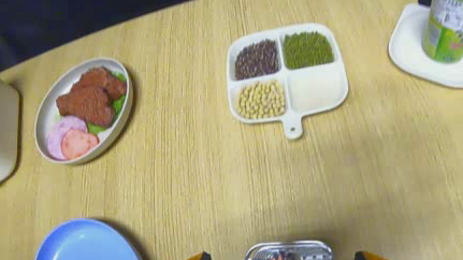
7.4 centimeters of clearance, enough for the small divided dish located at (314, 86)?
[A] No
[B] Yes
=> A
I want to know how far the small divided dish located at (314, 86) is from the camera.
[A] 16.0 centimeters
[B] 44.3 centimeters
[C] 26.6 centimeters
=> B
